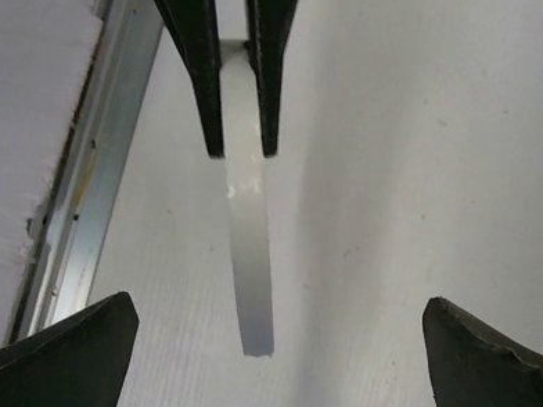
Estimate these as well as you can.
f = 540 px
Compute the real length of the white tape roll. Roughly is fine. The real-world length of the white tape roll comes to approximately 95 mm.
